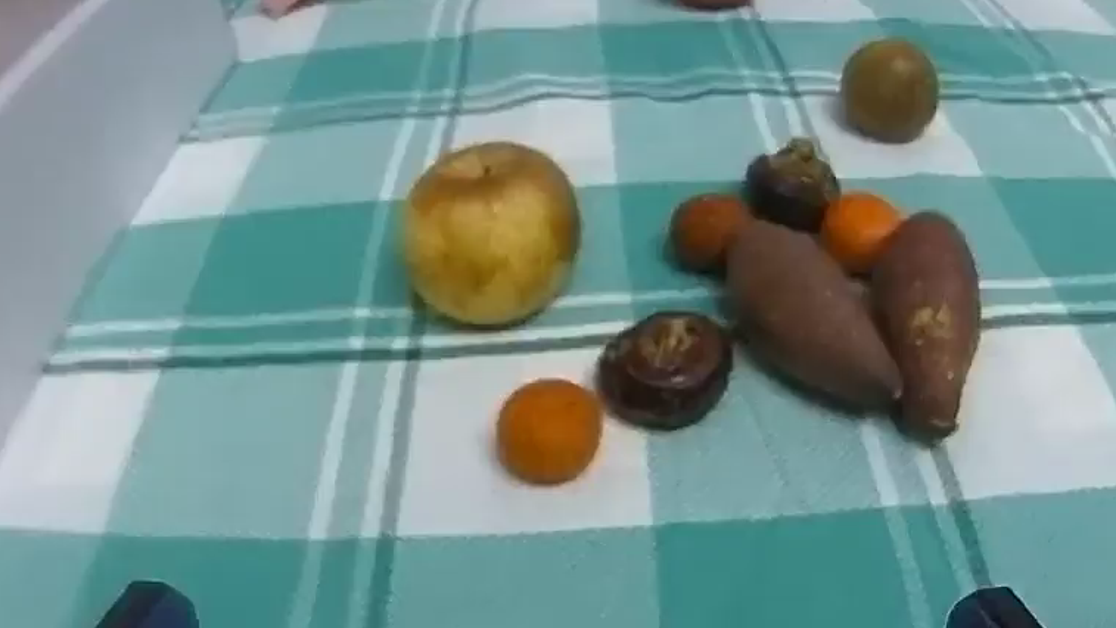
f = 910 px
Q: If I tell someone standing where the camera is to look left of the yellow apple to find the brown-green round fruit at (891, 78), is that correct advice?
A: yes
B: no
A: B: no
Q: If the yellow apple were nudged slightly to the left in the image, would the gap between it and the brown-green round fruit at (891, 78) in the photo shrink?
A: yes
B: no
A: B: no
